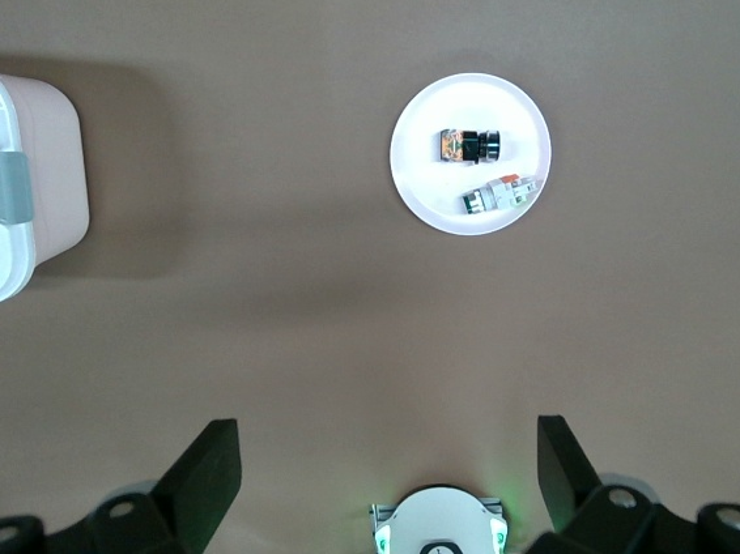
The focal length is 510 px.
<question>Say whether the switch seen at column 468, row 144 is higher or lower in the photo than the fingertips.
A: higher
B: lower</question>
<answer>A</answer>
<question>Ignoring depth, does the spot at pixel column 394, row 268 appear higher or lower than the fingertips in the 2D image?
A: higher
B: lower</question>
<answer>A</answer>
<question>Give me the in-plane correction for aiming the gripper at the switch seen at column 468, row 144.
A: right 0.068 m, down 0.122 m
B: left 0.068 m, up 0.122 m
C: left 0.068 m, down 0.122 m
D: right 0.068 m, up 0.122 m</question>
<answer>D</answer>
